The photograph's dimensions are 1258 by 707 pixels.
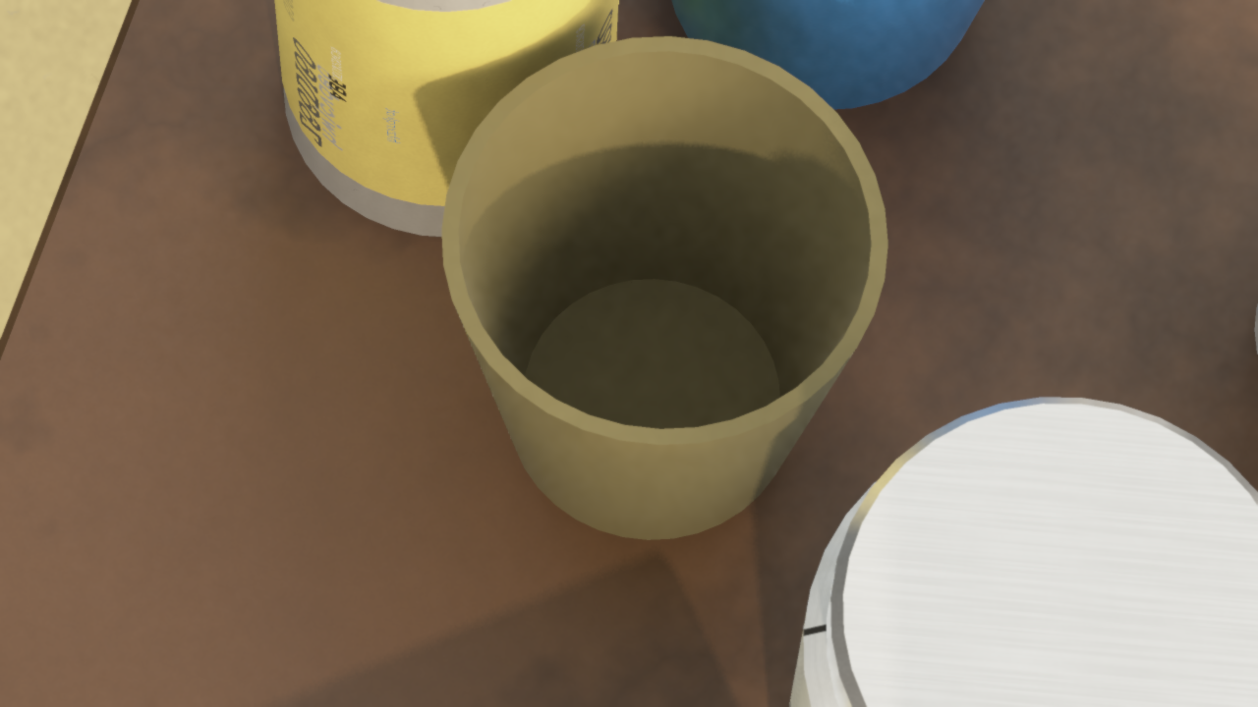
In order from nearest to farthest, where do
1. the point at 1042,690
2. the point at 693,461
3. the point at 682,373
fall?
the point at 1042,690 → the point at 693,461 → the point at 682,373

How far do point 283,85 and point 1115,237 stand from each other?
0.166 meters

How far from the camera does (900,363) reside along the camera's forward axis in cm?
93.3

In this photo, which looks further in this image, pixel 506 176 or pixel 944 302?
pixel 944 302

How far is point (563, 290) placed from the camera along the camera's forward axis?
92.5 centimetres

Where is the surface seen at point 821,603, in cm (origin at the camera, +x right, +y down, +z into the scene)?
(3.3, 4.3, 82.3)

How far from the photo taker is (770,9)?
0.900 metres

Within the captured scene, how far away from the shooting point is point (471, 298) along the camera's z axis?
85.6 cm

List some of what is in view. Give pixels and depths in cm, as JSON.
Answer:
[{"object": "cup", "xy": [661, 275], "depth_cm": 93.3}]

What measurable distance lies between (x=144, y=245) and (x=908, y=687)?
21.3 centimetres

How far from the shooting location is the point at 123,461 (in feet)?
3.023

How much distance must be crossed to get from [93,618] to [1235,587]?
0.747ft

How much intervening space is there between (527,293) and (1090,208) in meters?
0.117

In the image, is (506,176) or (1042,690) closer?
(1042,690)

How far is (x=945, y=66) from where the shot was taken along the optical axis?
958 mm

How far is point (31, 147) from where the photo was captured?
1883 mm

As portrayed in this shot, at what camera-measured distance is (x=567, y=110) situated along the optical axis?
34.49 inches

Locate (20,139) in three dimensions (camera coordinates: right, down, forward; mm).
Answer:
(-239, -84, 1884)
